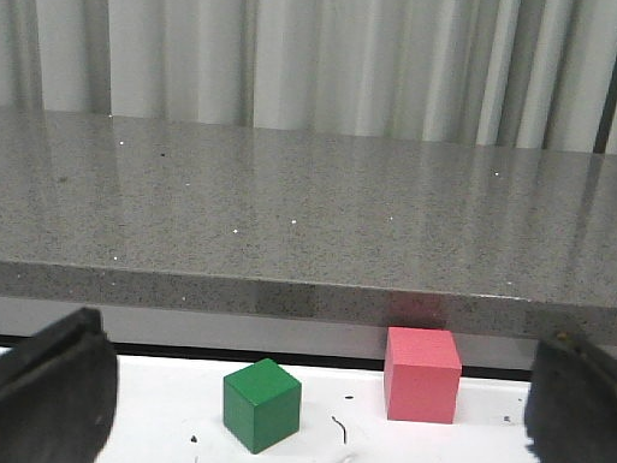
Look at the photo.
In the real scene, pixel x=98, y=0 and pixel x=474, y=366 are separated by 950 mm, point to point.
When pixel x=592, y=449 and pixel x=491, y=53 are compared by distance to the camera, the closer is pixel x=592, y=449.
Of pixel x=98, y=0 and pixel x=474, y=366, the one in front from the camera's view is pixel x=474, y=366.
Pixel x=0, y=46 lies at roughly 1142 mm from the camera.
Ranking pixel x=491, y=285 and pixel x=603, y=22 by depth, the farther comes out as pixel x=603, y=22.
